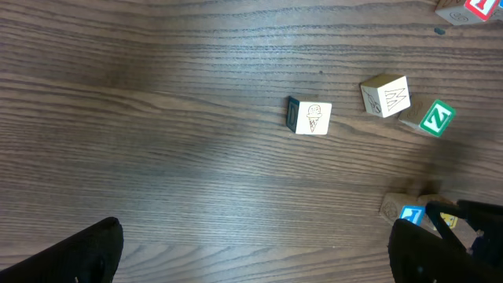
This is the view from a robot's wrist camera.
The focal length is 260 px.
If paper is unrolled rightward across the image from beyond both, which of the teal-sided cube at 428,116 or the ice-cream drawing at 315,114 vanishes under it second?
the teal-sided cube

Which of the ice-cream drawing or the teal-sided cube at 428,116 would a right-to-left scan of the image pass over first?
the teal-sided cube

